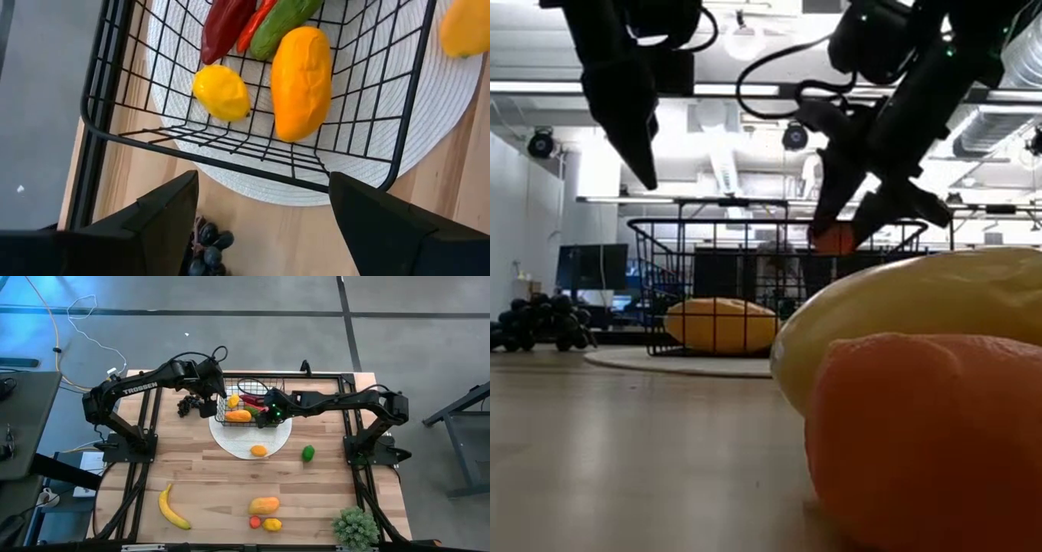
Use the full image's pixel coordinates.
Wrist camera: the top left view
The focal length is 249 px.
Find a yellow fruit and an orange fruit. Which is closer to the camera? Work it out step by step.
Yellow fruit: pixel (222, 91), depth ≈ 24.9 cm
Orange fruit: pixel (302, 81), depth ≈ 22.6 cm
Compare the depths: 22.6 < 24.9
Closer: orange fruit
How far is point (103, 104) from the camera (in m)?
0.296
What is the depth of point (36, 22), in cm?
124.4
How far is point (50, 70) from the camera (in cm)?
124.1
